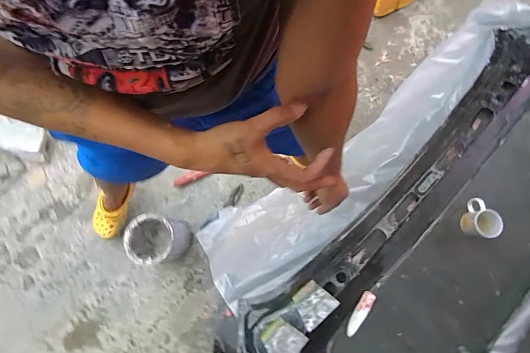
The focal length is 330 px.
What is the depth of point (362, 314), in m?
0.977
